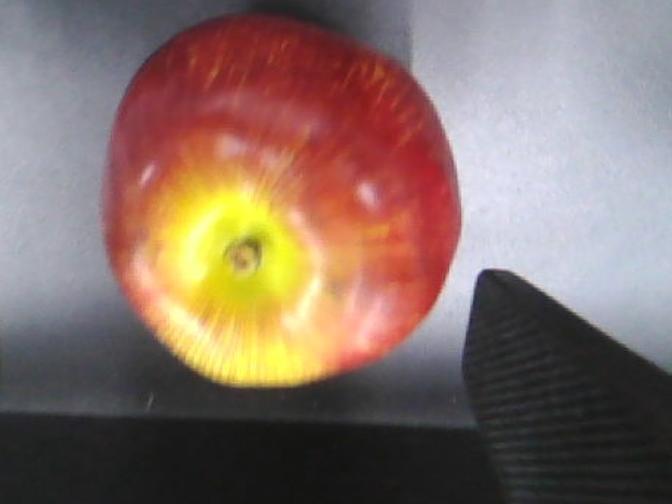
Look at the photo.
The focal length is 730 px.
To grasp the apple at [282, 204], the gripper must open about 2.7 in.
